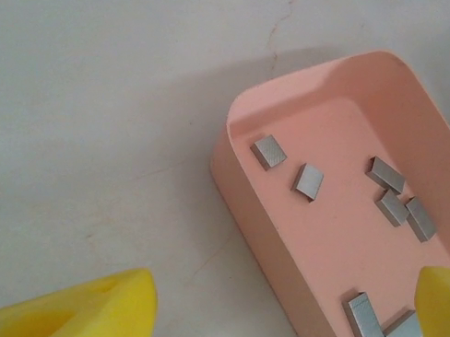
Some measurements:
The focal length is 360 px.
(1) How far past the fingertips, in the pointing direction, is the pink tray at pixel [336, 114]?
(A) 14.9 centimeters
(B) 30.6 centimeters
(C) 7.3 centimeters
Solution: (A)
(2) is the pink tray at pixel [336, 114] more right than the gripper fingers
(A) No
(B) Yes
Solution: (B)
